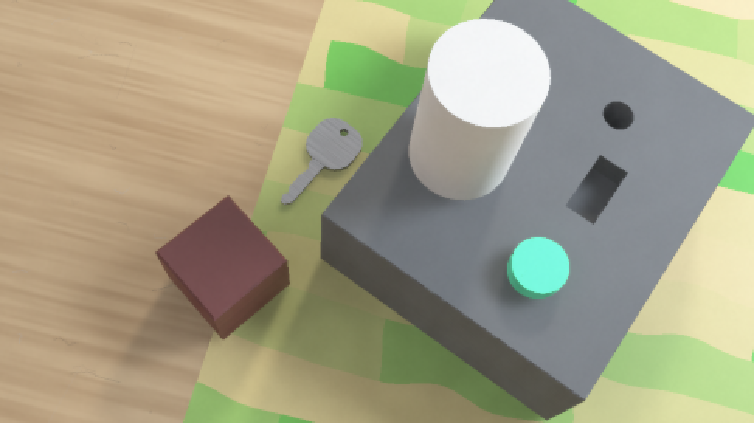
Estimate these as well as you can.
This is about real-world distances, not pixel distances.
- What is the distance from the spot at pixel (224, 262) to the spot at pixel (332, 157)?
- About 8.2 cm.
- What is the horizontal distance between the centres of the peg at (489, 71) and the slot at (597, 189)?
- About 5.6 cm.
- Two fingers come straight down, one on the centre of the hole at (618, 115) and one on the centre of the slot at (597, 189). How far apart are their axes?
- About 3.5 cm.
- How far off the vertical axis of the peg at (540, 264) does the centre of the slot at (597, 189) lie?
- About 4.3 cm.
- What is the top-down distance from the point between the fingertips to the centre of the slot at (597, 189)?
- About 16.1 cm.
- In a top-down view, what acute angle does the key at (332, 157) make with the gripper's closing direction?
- About 53°.
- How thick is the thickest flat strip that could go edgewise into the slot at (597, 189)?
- About 1.3 cm.
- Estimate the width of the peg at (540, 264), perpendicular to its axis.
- About 2.2 cm.
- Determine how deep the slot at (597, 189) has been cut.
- About 1.3 cm.
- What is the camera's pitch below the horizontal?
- About 69°.
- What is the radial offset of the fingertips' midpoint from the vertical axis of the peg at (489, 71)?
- About 14.8 cm.
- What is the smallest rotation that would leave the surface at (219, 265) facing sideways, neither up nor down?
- About 90°.
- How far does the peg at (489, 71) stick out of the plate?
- About 6.5 cm.
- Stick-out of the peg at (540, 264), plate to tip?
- About 0.8 cm.
